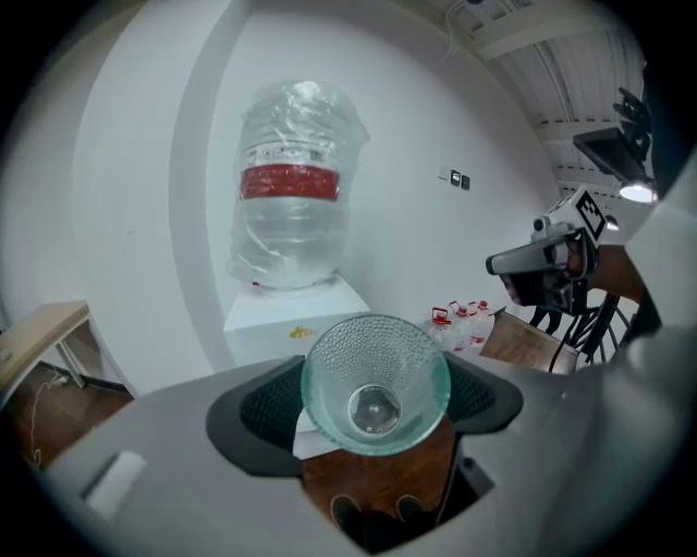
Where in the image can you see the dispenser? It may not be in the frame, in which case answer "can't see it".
<285, 324>
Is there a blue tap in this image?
Nope.
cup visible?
Yep.
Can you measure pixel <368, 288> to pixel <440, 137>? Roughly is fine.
1088 millimetres.
